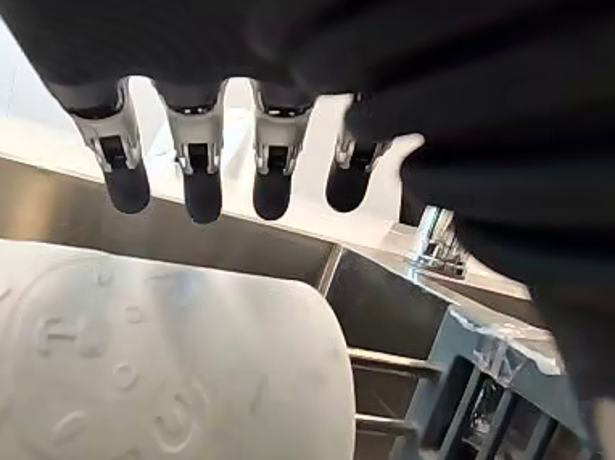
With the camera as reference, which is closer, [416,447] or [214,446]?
[214,446]

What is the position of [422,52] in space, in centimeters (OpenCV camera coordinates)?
(1.4, -2.2, 6.1)

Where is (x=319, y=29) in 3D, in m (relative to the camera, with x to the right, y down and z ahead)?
(0.002, -0.026, 0.064)

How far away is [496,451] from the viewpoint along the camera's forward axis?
0.25 m

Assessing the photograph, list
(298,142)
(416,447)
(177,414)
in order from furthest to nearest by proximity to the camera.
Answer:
(416,447)
(298,142)
(177,414)

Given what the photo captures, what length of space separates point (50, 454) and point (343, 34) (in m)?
0.09

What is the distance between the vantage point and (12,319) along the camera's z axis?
0.09 meters

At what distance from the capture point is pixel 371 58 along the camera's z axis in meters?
0.06

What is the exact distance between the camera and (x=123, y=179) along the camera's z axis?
0.15 meters

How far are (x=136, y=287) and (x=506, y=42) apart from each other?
8.0cm

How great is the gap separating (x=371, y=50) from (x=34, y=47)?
0.06 meters

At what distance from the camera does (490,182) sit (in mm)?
67

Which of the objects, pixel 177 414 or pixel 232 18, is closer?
pixel 232 18

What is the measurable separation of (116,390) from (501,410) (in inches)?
8.36

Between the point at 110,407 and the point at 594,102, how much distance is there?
89mm

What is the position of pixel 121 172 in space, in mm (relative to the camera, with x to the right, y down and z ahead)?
(-58, -18, 148)

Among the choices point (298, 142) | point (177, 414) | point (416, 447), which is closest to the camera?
point (177, 414)

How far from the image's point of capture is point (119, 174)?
148 mm

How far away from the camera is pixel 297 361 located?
107 mm

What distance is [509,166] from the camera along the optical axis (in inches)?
2.53

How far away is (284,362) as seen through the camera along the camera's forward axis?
0.10 meters
